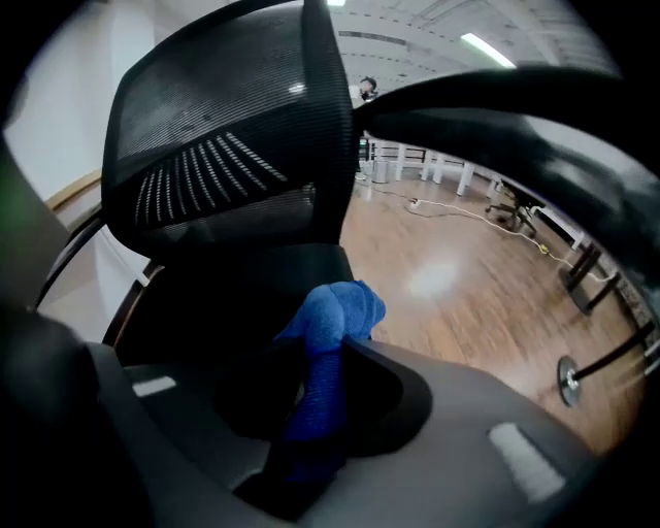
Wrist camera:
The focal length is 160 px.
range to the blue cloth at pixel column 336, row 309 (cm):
11
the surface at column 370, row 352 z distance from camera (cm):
7
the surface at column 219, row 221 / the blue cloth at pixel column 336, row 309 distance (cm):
24
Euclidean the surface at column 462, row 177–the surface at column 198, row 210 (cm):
264
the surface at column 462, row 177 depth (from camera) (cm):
156
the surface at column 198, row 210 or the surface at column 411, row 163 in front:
surface at column 198, row 210
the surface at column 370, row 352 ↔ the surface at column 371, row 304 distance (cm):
5
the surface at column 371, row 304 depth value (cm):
12
